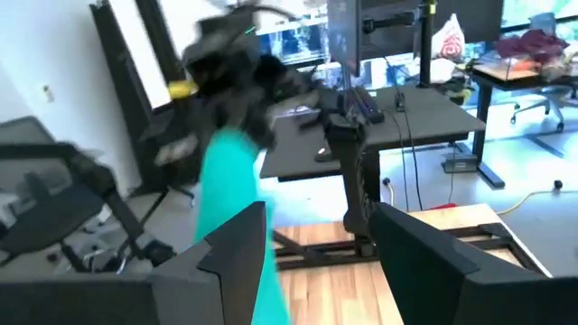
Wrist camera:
camera range to the surface at <459, 181>: 2.34 m.
point-to-point distance the surface at <278, 229>–the surface at <32, 32>: 2.66 m.
the surface at <410, 124> vs the surface at <13, 200> closest: The surface at <410, 124>.
depth reading for the surface at <236, 82>: 0.27 m.
the surface at <32, 32> depth value: 2.25 m.
